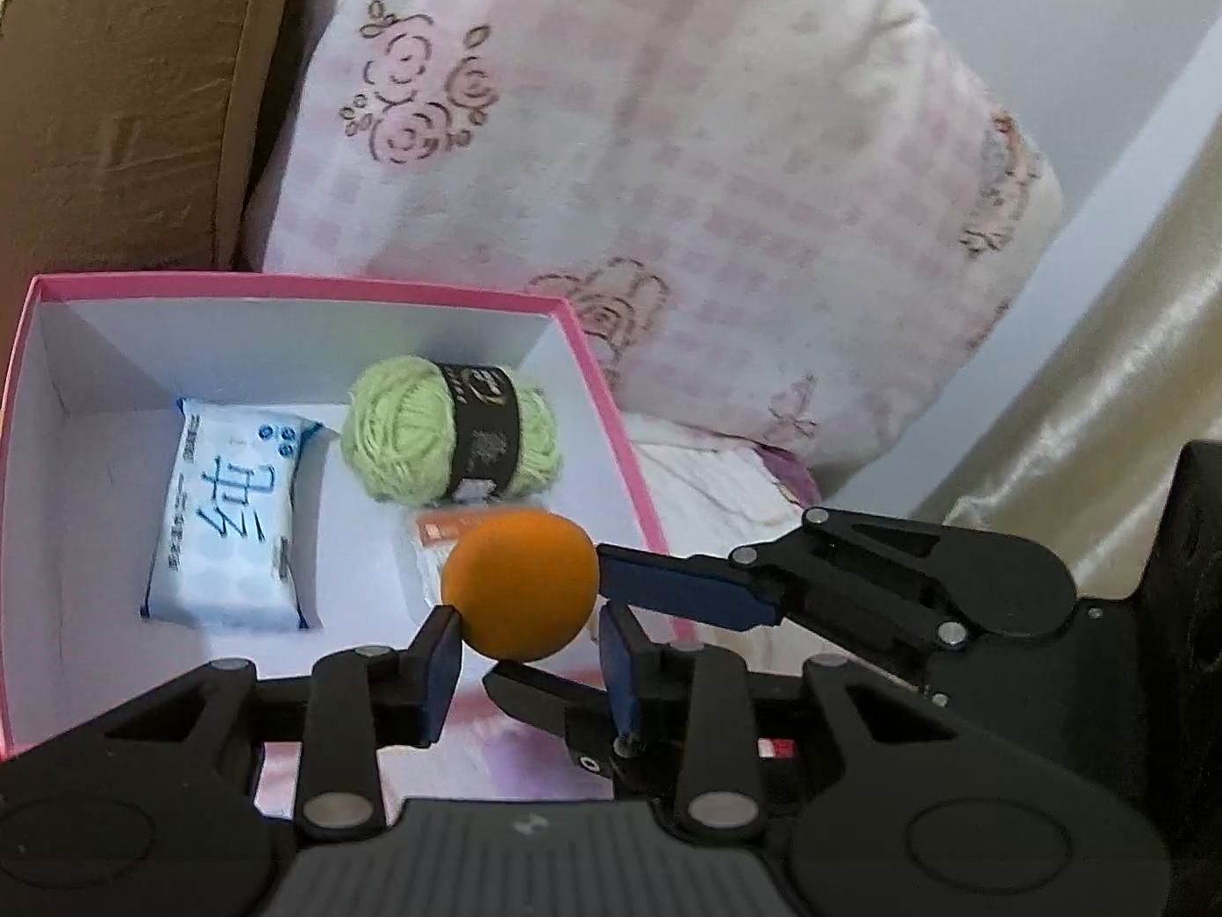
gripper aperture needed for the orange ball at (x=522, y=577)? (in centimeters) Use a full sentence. The orange ball at (x=522, y=577) has a width of 3.8 cm.
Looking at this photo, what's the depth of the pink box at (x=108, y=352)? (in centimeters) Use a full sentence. Relative to the camera, the pink box at (x=108, y=352) sits at a depth of 27.3 cm.
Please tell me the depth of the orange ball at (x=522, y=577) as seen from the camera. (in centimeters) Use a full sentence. Looking through the camera, the orange ball at (x=522, y=577) is about 15.6 cm away.
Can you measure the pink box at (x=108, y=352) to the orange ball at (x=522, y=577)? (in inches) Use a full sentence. The straight-line distance between the pink box at (x=108, y=352) and the orange ball at (x=522, y=577) is 10.0 in.
